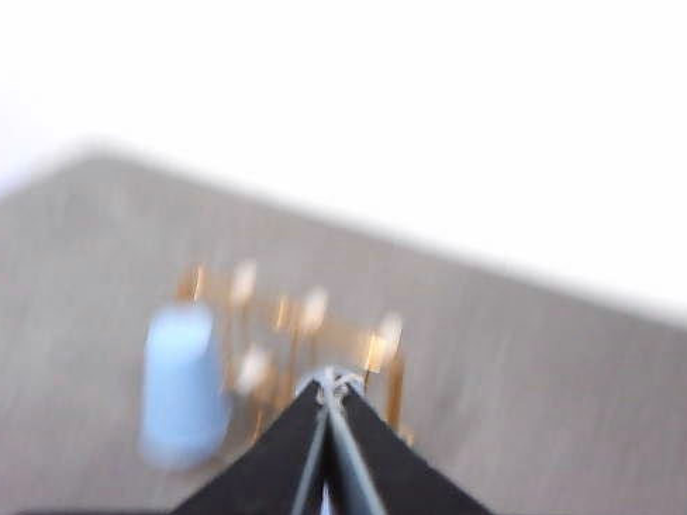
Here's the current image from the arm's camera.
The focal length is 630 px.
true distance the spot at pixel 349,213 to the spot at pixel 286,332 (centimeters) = 28.1
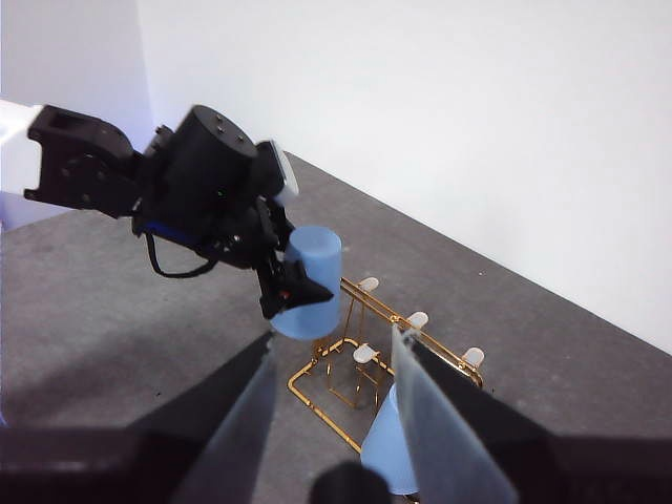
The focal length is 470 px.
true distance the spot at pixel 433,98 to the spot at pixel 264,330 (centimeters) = 51.2
